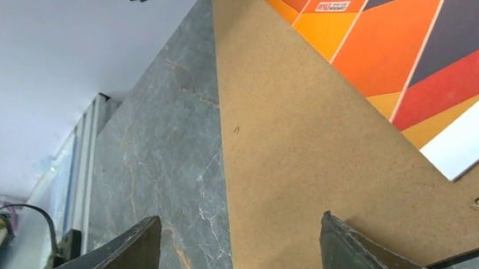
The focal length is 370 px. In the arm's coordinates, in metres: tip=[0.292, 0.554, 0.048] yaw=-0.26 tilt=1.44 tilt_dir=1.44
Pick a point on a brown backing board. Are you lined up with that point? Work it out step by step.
Brown backing board: at (318, 158)
Where the gripper would land if lowered straight down: (289, 242)
Error right in the image ≈ 0.020 m
Error up in the image ≈ 0.035 m
Image right, in the arm's axes = (cos(yaw), sin(yaw)) = (cos(-0.26), sin(-0.26)) = (0.966, -0.257)
Image up, in the arm's axes = (-sin(yaw), cos(yaw)) = (0.257, 0.966)
Move = error right * image right + error up * image up = 0.020 * (0.966, -0.257) + 0.035 * (0.257, 0.966) = (0.028, 0.029) m
Target = tip + move = (0.292, 0.554) + (0.028, 0.029) = (0.320, 0.583) m
Length of the move = sqrt(0.028^2 + 0.029^2) = 0.040 m
Lined up (within 0.02 m)? 0.040 >= 0.02, so no
